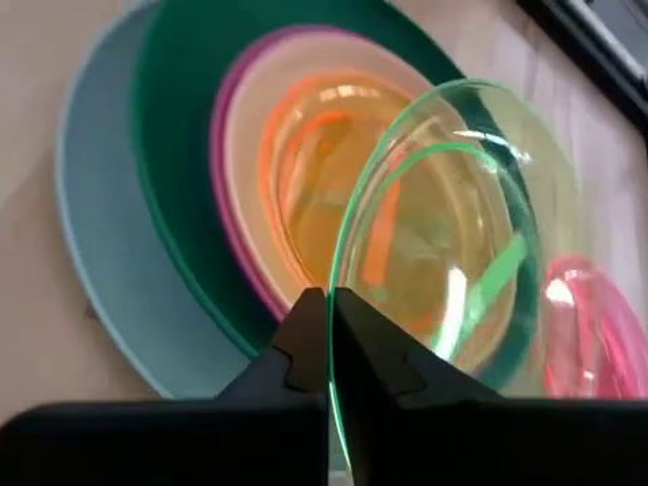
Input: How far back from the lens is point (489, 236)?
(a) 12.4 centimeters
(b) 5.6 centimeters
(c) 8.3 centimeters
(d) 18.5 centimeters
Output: (d) 18.5 centimeters
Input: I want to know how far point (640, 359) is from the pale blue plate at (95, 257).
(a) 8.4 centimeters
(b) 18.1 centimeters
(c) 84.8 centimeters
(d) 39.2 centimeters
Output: (d) 39.2 centimeters
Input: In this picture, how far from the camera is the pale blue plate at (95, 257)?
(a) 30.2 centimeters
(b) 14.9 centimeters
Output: (b) 14.9 centimeters
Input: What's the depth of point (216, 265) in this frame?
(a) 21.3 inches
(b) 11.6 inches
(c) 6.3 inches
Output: (c) 6.3 inches
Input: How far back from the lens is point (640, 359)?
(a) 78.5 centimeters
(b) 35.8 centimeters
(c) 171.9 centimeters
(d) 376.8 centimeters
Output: (b) 35.8 centimeters
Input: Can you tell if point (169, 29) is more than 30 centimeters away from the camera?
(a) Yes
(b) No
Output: (b) No
